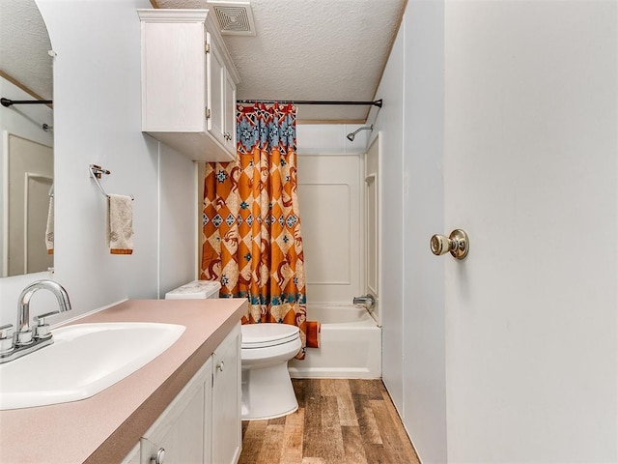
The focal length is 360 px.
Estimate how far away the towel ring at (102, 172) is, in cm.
143.6
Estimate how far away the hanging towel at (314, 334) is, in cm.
271.5
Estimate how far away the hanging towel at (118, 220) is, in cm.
144.6
